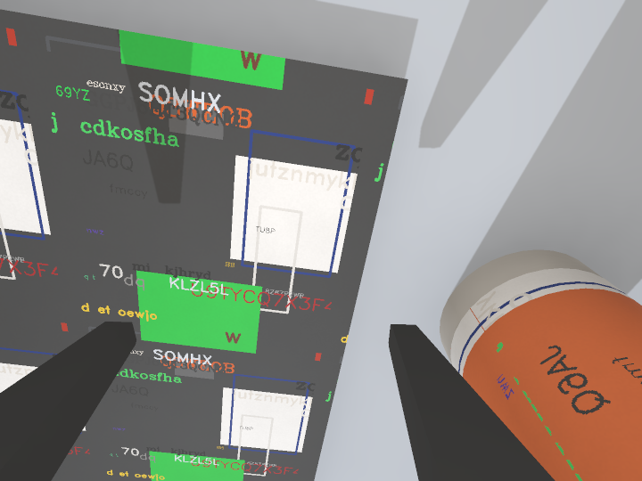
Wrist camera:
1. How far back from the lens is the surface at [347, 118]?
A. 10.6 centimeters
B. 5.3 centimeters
A. 10.6 centimeters
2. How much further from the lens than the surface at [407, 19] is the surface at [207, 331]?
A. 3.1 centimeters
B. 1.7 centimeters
A. 3.1 centimeters
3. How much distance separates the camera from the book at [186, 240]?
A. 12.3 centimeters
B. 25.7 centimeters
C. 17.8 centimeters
A. 12.3 centimeters
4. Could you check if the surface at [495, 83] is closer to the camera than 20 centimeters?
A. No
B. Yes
B. Yes
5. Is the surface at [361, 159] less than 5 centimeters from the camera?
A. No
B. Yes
A. No
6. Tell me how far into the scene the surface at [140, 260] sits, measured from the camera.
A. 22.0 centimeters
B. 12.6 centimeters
B. 12.6 centimeters
